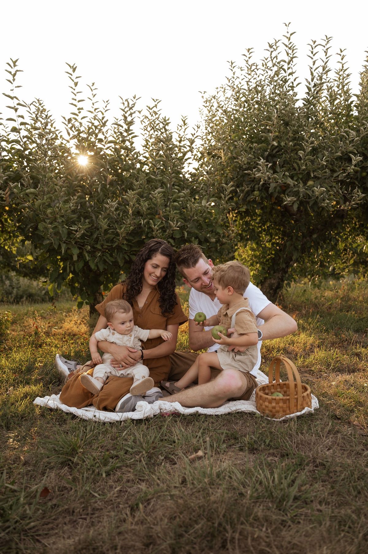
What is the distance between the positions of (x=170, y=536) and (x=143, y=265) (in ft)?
8.27

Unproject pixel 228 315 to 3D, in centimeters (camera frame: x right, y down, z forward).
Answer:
(38, 33, 395)

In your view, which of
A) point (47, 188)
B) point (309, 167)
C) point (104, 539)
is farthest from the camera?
point (309, 167)

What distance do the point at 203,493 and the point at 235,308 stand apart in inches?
67.5

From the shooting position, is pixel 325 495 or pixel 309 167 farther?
pixel 309 167

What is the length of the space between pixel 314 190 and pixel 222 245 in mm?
1350

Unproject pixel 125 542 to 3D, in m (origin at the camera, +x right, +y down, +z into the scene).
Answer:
(-0.28, 1.27, 2.21)

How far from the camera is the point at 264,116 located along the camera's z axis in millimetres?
5969

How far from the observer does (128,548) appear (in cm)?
220

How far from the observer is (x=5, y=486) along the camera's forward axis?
8.82 ft

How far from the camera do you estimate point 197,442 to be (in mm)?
3211

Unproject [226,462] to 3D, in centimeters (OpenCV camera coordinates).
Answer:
(26, 114, 284)

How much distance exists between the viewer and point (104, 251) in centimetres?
531

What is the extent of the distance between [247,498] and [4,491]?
1.39m

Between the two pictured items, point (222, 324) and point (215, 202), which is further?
point (215, 202)

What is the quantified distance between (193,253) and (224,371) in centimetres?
108

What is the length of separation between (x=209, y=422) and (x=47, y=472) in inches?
50.4

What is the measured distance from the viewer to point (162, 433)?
337 cm

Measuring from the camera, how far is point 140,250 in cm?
432

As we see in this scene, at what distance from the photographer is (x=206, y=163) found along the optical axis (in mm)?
5922

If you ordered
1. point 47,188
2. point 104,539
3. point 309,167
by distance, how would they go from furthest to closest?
point 309,167 > point 47,188 > point 104,539

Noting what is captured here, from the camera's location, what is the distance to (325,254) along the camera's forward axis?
761cm

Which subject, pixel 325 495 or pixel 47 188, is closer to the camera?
pixel 325 495
